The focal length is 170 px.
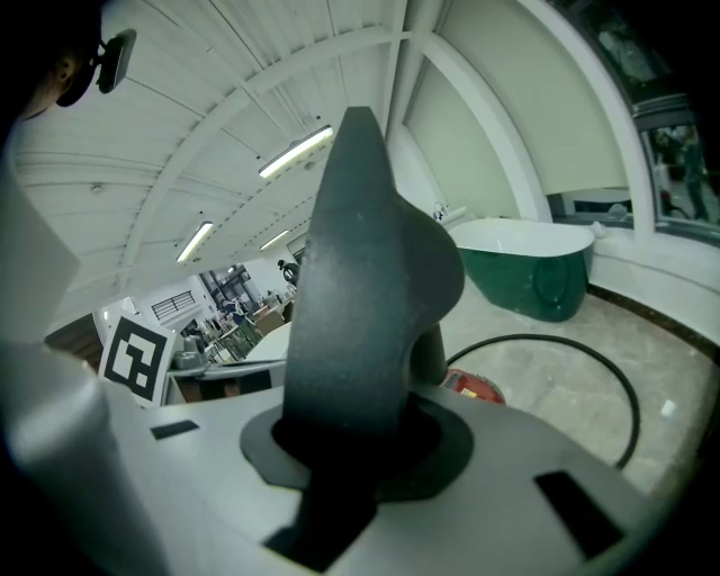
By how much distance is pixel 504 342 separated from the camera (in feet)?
2.979

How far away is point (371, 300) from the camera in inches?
2.41

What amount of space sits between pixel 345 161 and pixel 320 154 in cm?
356.7

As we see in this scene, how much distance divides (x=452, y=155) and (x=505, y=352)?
91.07 inches

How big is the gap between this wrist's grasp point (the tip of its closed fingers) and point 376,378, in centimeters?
5.4

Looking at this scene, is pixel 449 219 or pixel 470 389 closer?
pixel 470 389

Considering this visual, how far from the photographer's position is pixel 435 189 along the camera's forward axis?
2450 millimetres

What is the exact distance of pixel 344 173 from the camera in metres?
0.063

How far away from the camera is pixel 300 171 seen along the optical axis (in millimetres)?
2895

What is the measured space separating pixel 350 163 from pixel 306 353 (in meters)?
0.080

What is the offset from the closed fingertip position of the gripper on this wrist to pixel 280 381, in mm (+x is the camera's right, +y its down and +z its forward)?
(-73, 38, 41)

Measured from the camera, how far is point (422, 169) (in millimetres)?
2375

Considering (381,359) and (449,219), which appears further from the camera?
(449,219)

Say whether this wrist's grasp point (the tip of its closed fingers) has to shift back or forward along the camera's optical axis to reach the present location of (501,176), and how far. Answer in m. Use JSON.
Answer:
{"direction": "forward", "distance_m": 1.109}

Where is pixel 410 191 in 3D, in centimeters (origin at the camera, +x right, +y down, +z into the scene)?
(105.5, -215.4, 331.9)

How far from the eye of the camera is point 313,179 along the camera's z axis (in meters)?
3.462

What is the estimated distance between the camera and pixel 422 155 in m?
2.305

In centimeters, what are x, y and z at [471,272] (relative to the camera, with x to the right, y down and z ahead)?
(94.3, -15.3, 130.0)

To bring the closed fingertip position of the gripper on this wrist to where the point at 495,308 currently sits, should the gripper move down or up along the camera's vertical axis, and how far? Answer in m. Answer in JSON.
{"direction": "down", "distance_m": 0.102}

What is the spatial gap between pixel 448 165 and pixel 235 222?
13.937 feet

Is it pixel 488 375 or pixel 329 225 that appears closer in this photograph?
pixel 329 225

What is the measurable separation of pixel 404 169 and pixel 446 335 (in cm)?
327.3

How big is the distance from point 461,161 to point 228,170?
3.147 meters

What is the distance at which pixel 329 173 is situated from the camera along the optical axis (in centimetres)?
6.2

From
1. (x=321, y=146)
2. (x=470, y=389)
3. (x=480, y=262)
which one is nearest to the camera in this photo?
(x=470, y=389)

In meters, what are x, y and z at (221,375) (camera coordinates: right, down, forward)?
(-0.115, 0.069, 0.107)

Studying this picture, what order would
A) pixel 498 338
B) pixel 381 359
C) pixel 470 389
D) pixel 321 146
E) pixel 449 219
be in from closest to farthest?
pixel 381 359 < pixel 470 389 < pixel 498 338 < pixel 449 219 < pixel 321 146
